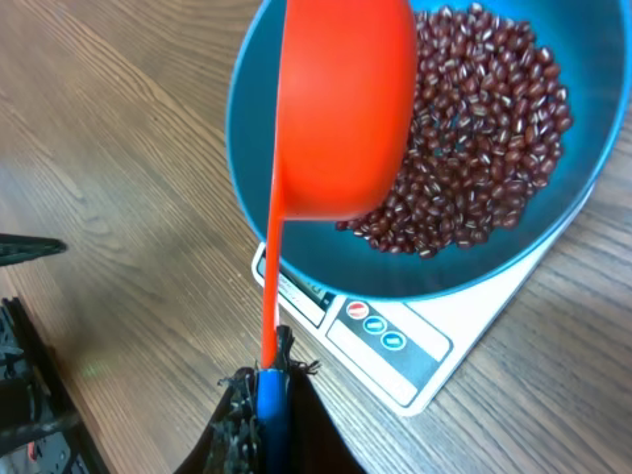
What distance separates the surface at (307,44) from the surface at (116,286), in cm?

Approx. 40.9 cm.

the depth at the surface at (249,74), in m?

Approx. 0.220 m.

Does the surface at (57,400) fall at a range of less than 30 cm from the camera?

No.

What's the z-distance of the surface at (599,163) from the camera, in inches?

Approx. 5.3 in.

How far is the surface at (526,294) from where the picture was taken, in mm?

Approx. 239 mm.

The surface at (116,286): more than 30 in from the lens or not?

No.

